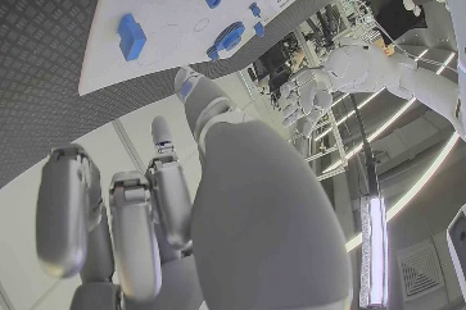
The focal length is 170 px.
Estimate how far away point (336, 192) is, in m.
2.499
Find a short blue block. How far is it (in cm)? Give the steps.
Position in the image: (132, 36)
Edge pixels: (130, 14), (134, 59)
Apparent size = √((134 − 130)² + (59 − 14)²) = 45 px
Physical size ≈ 3.1 cm
Distance = focal length × physical size ÷ apparent size = 170 × 3.1 ÷ 45 = 11.7 cm
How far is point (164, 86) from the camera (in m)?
0.365
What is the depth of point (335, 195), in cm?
249.8
